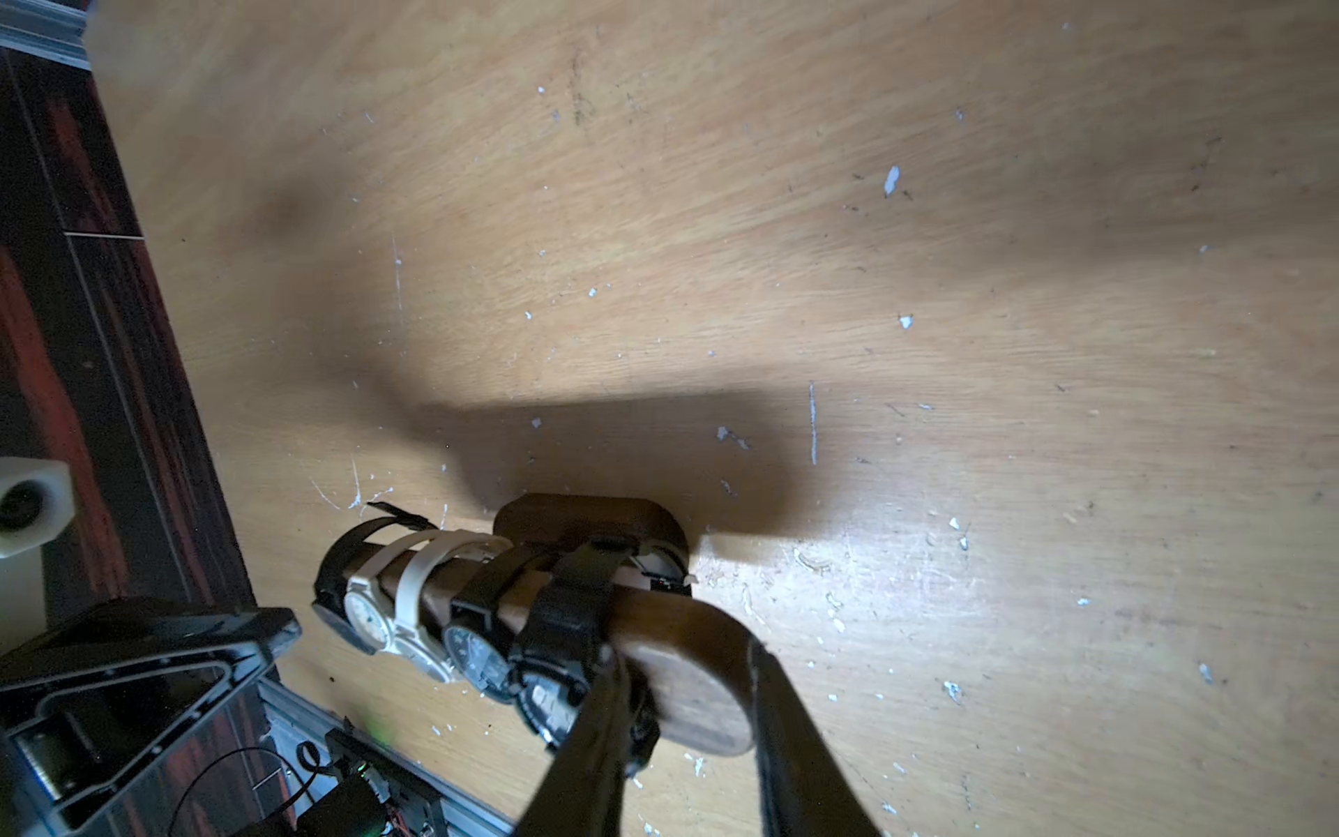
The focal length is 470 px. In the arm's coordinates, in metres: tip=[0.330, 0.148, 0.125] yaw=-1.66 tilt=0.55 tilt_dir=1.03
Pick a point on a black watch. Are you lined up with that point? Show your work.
Black watch: pixel (476, 637)
Spot straight below the gripper: (818, 487)
Gap right in the picture ≈ -0.098 m
Gap up in the picture ≈ -0.043 m
Picture right, in the arm's axes = (cos(yaw), sin(yaw)) = (cos(-1.66), sin(-1.66)) = (-0.089, -0.996)
Picture up, in the arm's axes = (-sin(yaw), cos(yaw)) = (0.996, -0.089)
Move = gap right · picture right + gap up · picture up = -0.098 · (-0.089, -0.996) + (-0.043) · (0.996, -0.089) = (-0.034, 0.101) m
Target = tip + move = (0.330, 0.148) + (-0.034, 0.101) = (0.296, 0.249) m
Length of the move = √((-0.034)² + 0.101²) = 0.107 m
Lined up (within 0.02 m)? 0.107 ≥ 0.02, so no
